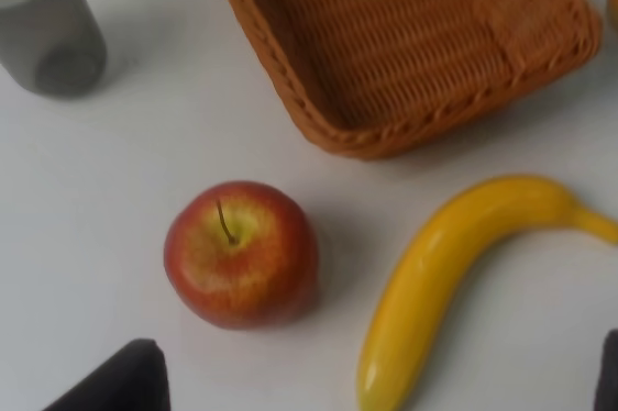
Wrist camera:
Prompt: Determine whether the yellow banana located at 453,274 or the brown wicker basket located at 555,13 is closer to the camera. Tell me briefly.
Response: Should be the yellow banana.

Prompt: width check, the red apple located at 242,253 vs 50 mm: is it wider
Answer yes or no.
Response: Yes.

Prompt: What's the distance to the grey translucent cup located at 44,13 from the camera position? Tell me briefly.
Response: 406 mm.

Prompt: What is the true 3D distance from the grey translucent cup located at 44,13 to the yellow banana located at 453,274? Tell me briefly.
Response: Around 289 mm, point to point.

